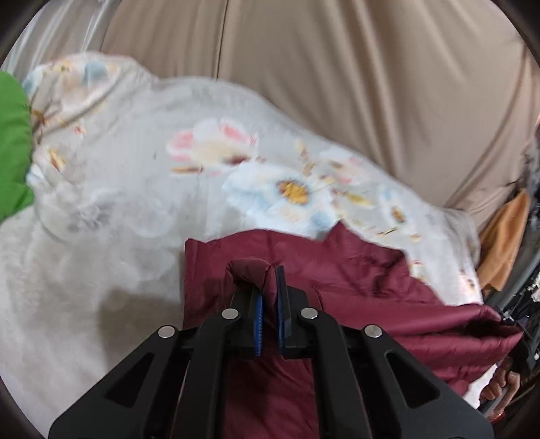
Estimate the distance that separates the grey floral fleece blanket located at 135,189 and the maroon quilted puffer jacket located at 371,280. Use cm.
38.2 cm
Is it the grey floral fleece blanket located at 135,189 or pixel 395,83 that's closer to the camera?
The grey floral fleece blanket located at 135,189
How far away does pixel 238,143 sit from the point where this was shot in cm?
42.0 cm
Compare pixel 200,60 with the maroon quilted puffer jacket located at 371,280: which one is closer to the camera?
The maroon quilted puffer jacket located at 371,280
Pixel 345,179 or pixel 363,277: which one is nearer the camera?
Pixel 363,277
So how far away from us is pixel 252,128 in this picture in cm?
46.2 cm
